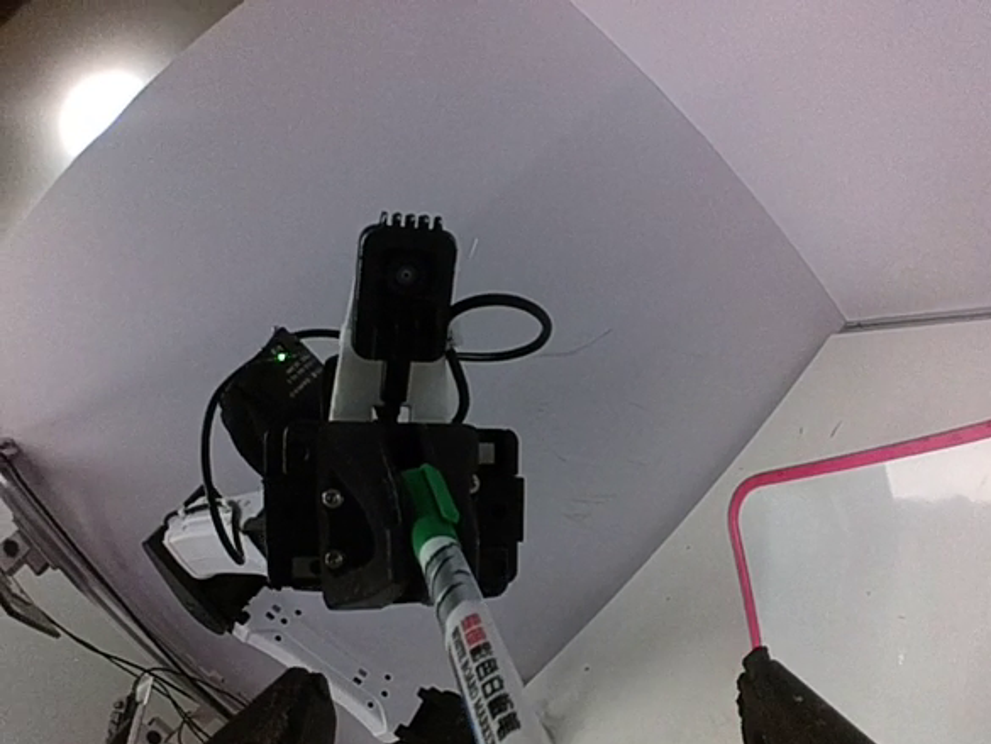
Operator: Is the pink strip at pixel x=852, y=458 past the 7 centimetres mark from the gripper's fingertips when measured in a straight line?
Robot: yes
Operator: is the glossy whiteboard at pixel x=912, y=571 within 7 centimetres of the gripper fingertips, measured straight-line?
Robot: no
